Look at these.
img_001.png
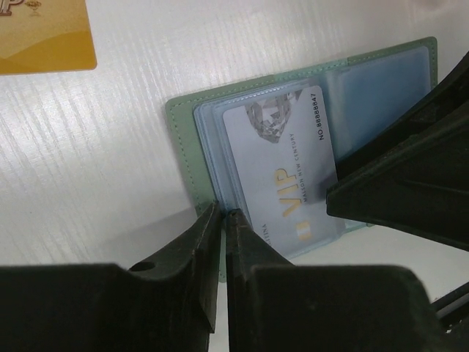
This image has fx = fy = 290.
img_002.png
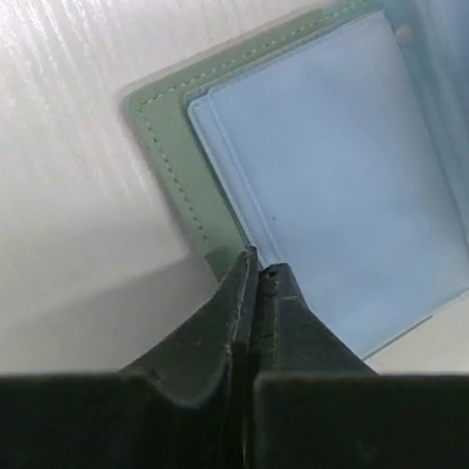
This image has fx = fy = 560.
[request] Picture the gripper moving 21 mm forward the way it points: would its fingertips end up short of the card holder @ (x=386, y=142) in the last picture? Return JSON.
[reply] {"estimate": true}
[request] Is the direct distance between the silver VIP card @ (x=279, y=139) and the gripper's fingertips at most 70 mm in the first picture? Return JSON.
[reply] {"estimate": true}
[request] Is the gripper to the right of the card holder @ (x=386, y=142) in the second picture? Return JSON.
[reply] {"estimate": false}
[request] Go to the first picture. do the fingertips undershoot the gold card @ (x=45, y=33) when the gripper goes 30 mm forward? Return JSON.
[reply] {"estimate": true}
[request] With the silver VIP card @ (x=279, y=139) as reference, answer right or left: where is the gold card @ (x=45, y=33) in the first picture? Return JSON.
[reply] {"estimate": "left"}
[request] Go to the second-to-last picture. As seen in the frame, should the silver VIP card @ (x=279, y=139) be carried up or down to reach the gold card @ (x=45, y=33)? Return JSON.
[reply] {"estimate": "up"}
